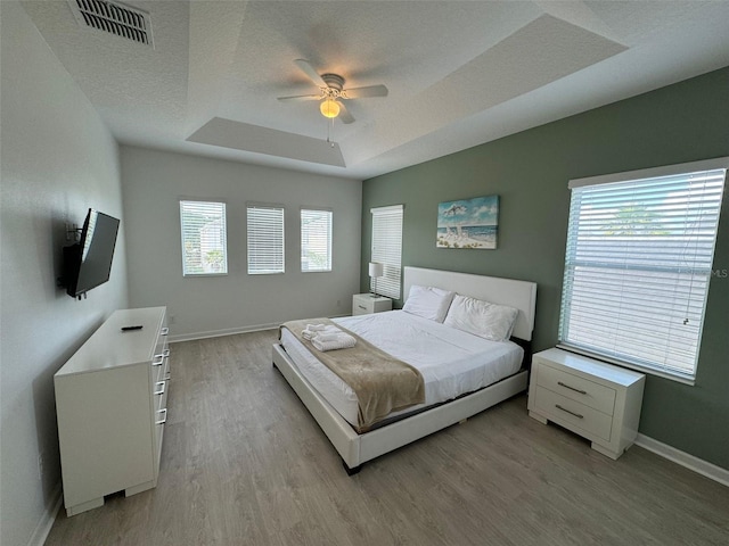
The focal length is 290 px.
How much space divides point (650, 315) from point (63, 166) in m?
4.54

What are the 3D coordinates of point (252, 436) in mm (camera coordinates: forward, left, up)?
(2393, 915, -1333)

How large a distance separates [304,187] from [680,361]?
16.5 feet

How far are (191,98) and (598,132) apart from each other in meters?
3.67

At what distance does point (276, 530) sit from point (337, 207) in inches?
189

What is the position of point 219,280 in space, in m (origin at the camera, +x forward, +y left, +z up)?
(4.64, 2.29, -0.12)

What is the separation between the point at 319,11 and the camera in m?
1.86

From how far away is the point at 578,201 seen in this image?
2.79m

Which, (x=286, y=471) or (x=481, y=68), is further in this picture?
(x=481, y=68)

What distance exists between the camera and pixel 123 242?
386 cm

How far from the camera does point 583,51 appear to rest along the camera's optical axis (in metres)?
1.94

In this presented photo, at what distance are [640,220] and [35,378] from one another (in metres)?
4.25

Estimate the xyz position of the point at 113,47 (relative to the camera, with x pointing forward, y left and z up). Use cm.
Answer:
(196, 168, 151)

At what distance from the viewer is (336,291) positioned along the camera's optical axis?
5.81 meters

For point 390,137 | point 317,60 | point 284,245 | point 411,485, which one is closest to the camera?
point 411,485

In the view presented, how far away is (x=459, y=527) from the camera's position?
65.5 inches

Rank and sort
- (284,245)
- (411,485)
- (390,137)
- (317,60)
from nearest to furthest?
(411,485)
(317,60)
(390,137)
(284,245)

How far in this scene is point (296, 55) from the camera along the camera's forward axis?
7.52 ft

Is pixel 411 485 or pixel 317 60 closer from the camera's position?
pixel 411 485

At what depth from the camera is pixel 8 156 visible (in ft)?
4.60

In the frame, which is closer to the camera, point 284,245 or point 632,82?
point 632,82

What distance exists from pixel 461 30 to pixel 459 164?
201cm

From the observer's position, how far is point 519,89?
2365mm
